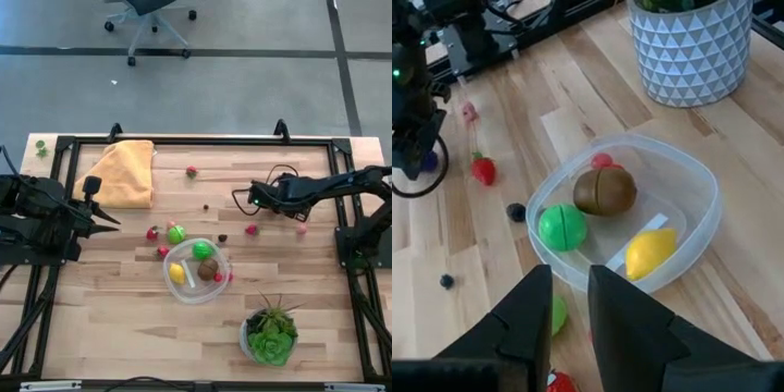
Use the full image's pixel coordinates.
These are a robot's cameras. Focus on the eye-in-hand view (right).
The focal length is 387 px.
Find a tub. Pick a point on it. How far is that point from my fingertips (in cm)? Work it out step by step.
Where the fingertips would meet: at (577, 285), depth ≈ 11.0 cm
Tub: at (700, 189), depth ≈ 40.7 cm
Forward = object depth − fingertip depth = 40.7 − 11.0 = 29.7 cm
Right of the fingertips ≈ 15.8 cm
Down from the fingertips ≈ -4.9 cm
Straight-line distance = √(forward² + right² + down²) = √(29.7² + 15.8² + (-4.9)²) = 34.0 cm
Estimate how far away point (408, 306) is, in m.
0.444
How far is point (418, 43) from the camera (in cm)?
40.8
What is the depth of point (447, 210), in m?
0.515
